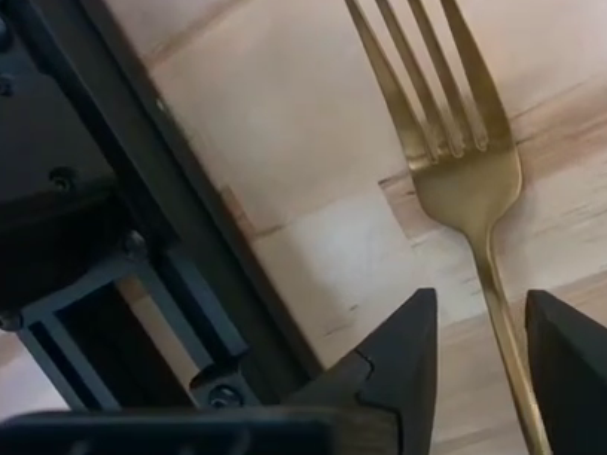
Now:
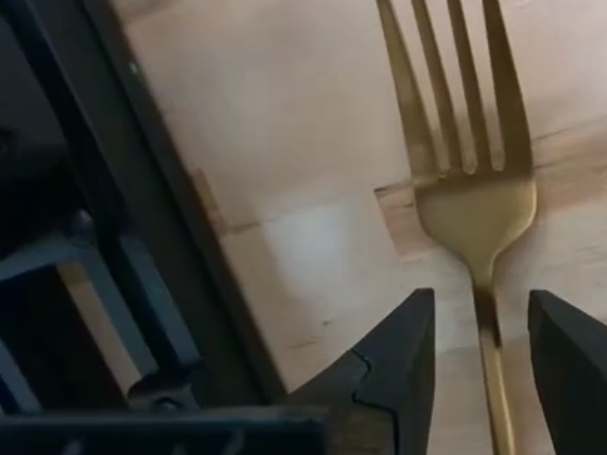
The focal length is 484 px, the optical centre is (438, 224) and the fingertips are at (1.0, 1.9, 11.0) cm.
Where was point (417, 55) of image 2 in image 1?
[395, 60]
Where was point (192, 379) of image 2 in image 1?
[243, 366]
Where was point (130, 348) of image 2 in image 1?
[188, 348]
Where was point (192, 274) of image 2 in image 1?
[231, 276]
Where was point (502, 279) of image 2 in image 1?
[500, 247]
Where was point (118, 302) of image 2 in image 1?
[173, 308]
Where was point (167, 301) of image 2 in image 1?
[214, 302]
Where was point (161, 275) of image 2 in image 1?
[206, 281]
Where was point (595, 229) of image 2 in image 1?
[579, 191]
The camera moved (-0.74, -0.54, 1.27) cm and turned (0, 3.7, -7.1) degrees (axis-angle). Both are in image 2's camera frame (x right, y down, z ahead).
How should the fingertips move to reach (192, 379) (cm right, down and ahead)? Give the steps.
Match in image 1: (243, 366)
Lens distortion: small
Without the rotation = (243, 366) rotated by (0, -3.7, 7.1) degrees = (189, 342)
Parallax in y = 342 - 379 = -37 px
Pixels from centre = 342 - 224 = 118 px
Depth = (focal length * move down - pixels from centre * move ahead) / parallax = (484 * (-0.54) - 118 * 1.27) / (-37) = (-261.36 - 149.86) / (-37) = -411.22 / (-37) = 11.1 cm
Right of the camera = (x - centre x) * depth / focal length = (192 - 438) * 11.1 / 484 = -5.6 cm
Down from the camera = (y - centre y) * depth / focal length = (379 - 224) * 11.1 / 484 = 3.6 cm
Offset = (right, down, depth) - fingertips = (-5.6, 3.6, 11.1) - (1.0, 1.9, 11.0) = (-6.6, 1.7, 0.1) cm
Between the fingers? no
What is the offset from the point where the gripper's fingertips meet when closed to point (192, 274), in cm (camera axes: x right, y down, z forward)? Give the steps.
Match in image 1: (231, 276)
Lens distortion: small
Without the rotation = (231, 276) rotated by (0, -3.7, 7.1) degrees = (188, 249)
Parallax in y = 249 - 274 = -25 px
Pixels from centre = 249 - 224 = 25 px
Depth = (focal length * move down - pixels from centre * move ahead) / parallax = (484 * (-0.54) - 25 * 1.27) / (-25) = (-261.36 - 31.75) / (-25) = -293.11 / (-25) = 11.7 cm
Right of the camera = (x - centre x) * depth / focal length = (192 - 438) * 11.7 / 484 = -5.9 cm
Down from the camera = (y - centre y) * depth / focal length = (274 - 224) * 11.7 / 484 = 1.2 cm
Offset = (right, down, depth) - fingertips = (-5.9, 1.2, 11.7) - (1.0, 1.9, 11.0) = (-6.9, -0.7, 0.7) cm
Between the fingers? no
